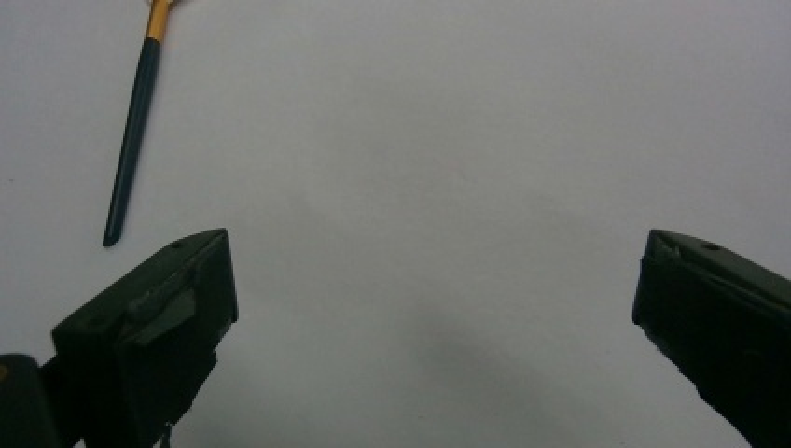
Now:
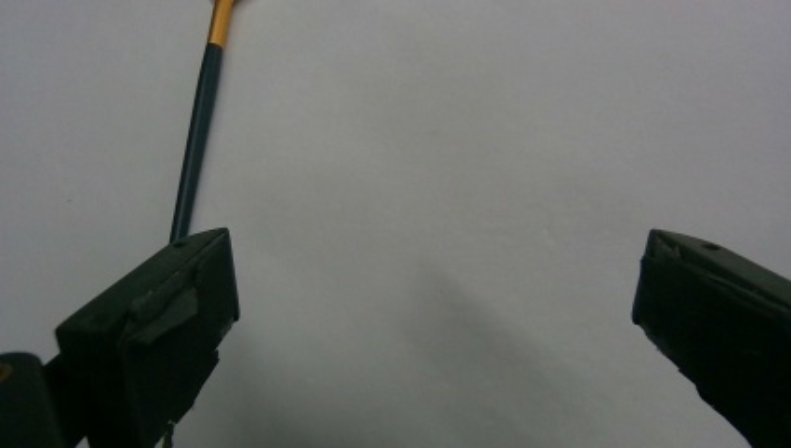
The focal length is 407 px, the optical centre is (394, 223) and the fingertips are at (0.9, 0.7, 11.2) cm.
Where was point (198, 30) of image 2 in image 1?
[137, 29]
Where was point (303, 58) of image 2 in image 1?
[236, 48]
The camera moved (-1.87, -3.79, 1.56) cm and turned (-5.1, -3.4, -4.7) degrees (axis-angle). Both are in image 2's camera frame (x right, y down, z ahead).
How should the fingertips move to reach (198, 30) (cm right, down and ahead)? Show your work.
Match in image 1: (137, 29)
Lens distortion: small
Corrected for the turn = (137, 29) rotated by (5.1, 3.4, 4.7) degrees = (176, -30)
Parallax in y = -30 − 30 = -60 px
Pixels from centre = -30 − 223 = -253 px
Depth = (focal length × move down − pixels from centre × move ahead) / parallax = (407 × (-3.79) − (-253) × 1.56) / (-60) = (-1542.53 − (-394.68)) / (-60) = -1147.85 / (-60) = 19.1 cm
Right of the camera = (x − centre x) × depth / focal length = (198 − 394) × 19.1 / 407 = -9.2 cm
Down from the camera = (y − centre y) × depth / focal length = (30 − 223) × 19.1 / 407 = -9.1 cm
From the fingertips = (right, down, depth) − fingertips = (-9.2, -9.1, 19.1) − (0.9, 0.7, 11.2) = (-10.1, -9.8, 7.9) cm
If I closed now, would that point be between the fingertips? no
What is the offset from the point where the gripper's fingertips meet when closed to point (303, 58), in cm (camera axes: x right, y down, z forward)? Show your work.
Match in image 1: (236, 48)
Lens distortion: small
Corrected for the turn = (236, 48) rotated by (5.1, 3.4, 4.7) degrees = (273, -5)
Parallax in y = -5 − 58 = -63 px
Pixels from centre = -5 − 223 = -228 px
Depth = (focal length × move down − pixels from centre × move ahead) / parallax = (407 × (-3.79) − (-228) × 1.56) / (-63) = (-1542.53 − (-355.68)) / (-63) = -1186.85 / (-63) = 18.8 cm
Right of the camera = (x − centre x) × depth / focal length = (303 − 394) × 18.8 / 407 = -4.2 cm
Down from the camera = (y − centre y) × depth / focal length = (58 − 223) × 18.8 / 407 = -7.6 cm
From the fingertips = (right, down, depth) − fingertips = (-4.2, -7.6, 18.8) − (0.9, 0.7, 11.2) = (-5.1, -8.3, 7.6) cm
If I closed now, would that point be between the fingertips? no
